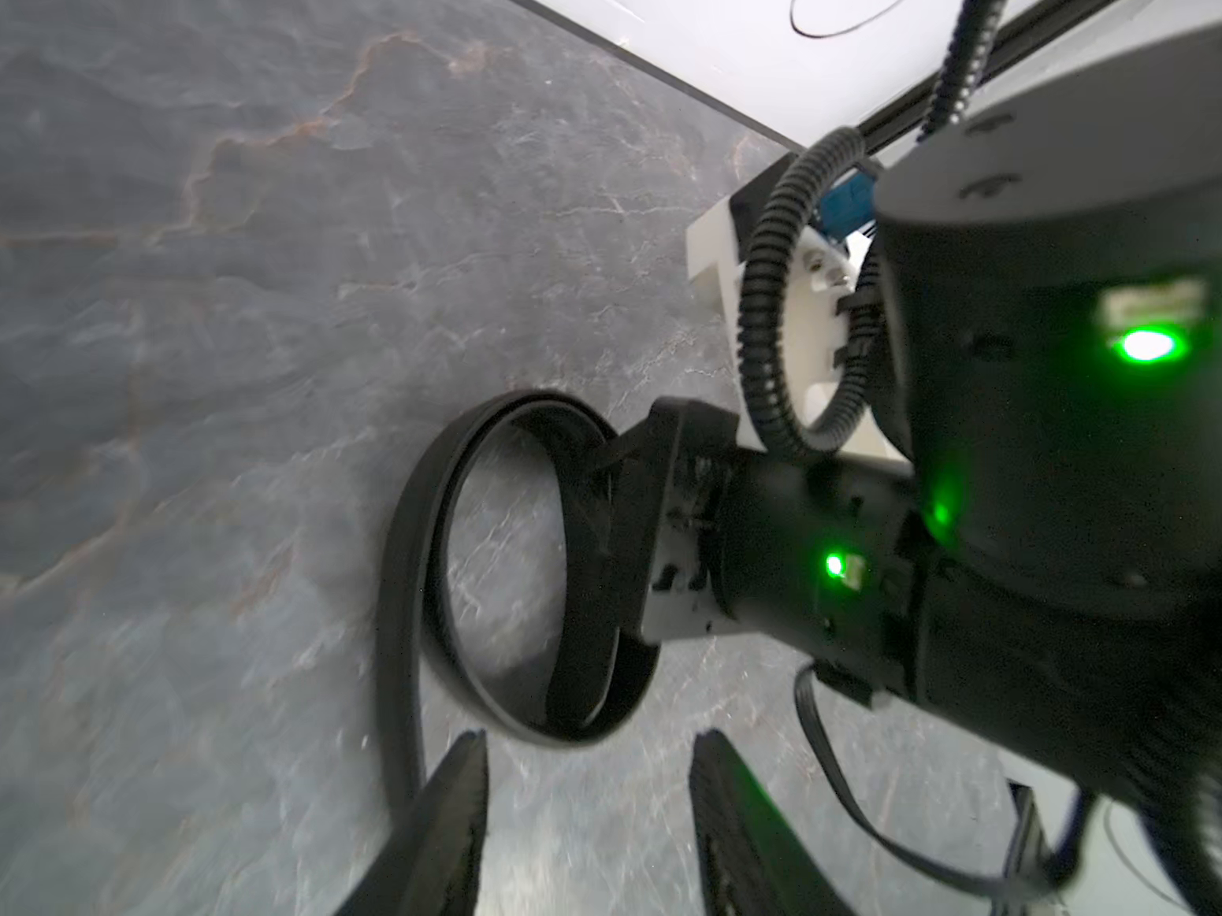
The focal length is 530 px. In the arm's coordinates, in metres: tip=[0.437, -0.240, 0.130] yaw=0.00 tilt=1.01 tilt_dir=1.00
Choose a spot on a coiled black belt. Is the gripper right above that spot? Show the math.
Coiled black belt: at (549, 418)
Spot straight below the gripper: (359, 696)
Error right in the image ≈ 0.066 m
Error up in the image ≈ 0.108 m
Image right, in the arm's axes = (cos(yaw), sin(yaw)) = (cos(0.00), sin(0.00)) = (1.000, 0.000)
Image up, in the arm's axes = (-sin(yaw), cos(yaw)) = (0.000, 1.000)
Move = error right × image right + error up × image up = 0.066 × (1.000, 0.000) + 0.108 × (0.000, 1.000) = (0.066, 0.108) m
Goal = tip + move = (0.437, -0.240) + (0.066, 0.108) = (0.503, -0.132) m
Distance to move = √(0.066² + 0.108²) = 0.127 m
Lined up (within 0.02 m)? 0.127 ≥ 0.02, so no
